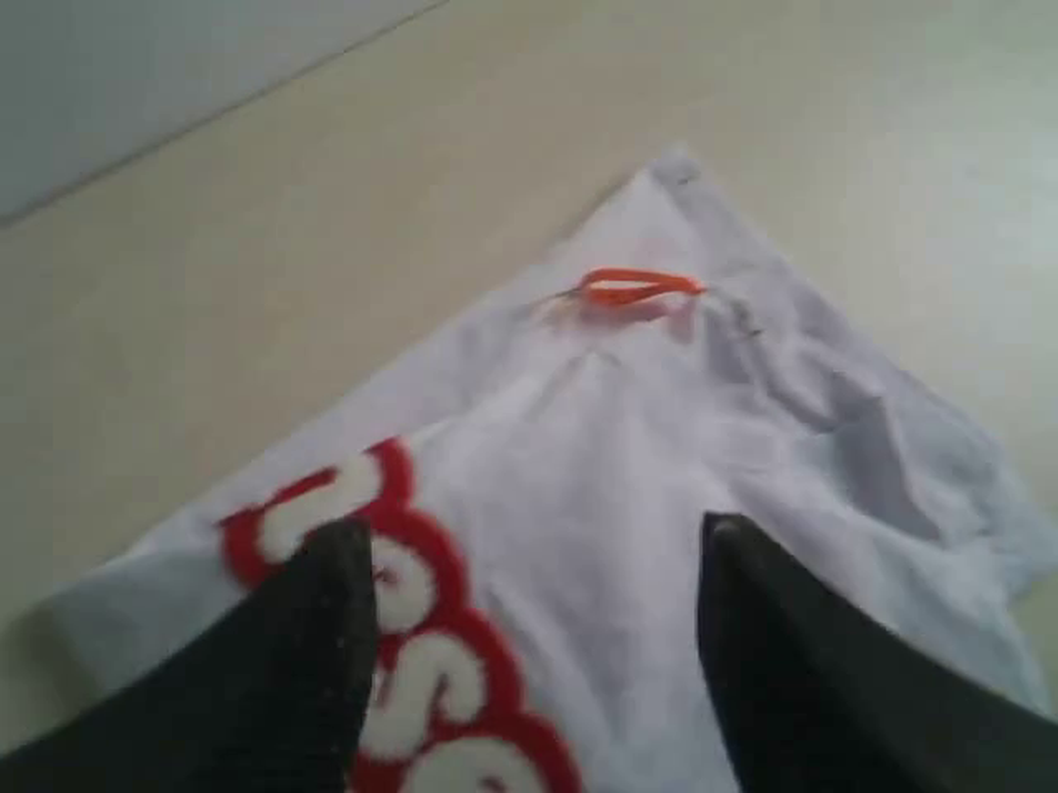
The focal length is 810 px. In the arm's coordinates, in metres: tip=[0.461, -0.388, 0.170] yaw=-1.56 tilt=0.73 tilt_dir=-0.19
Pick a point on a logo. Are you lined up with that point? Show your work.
Logo: pixel (435, 635)
Going straight down, the gripper lands at: (437, 626)
Error right in the image ≈ -0.001 m
Error up in the image ≈ -0.003 m
Image right, in the arm's axes = (cos(yaw), sin(yaw)) = (cos(-1.56), sin(-1.56)) = (0.011, -1.000)
Image up, in the arm's axes = (-sin(yaw), cos(yaw)) = (1.000, 0.011)
Move = error right · image right + error up · image up = -0.001 · (0.011, -1.000) + (-0.003) · (1.000, 0.011) = (-0.003, 0.001) m
Target = tip + move = (0.461, -0.388) + (-0.003, 0.001) = (0.458, -0.387) m
Length of the move = √((-0.003)² + 0.001²) = 0.003 m
Lined up (within 0.02 m)? 0.003 < 0.02, so yes
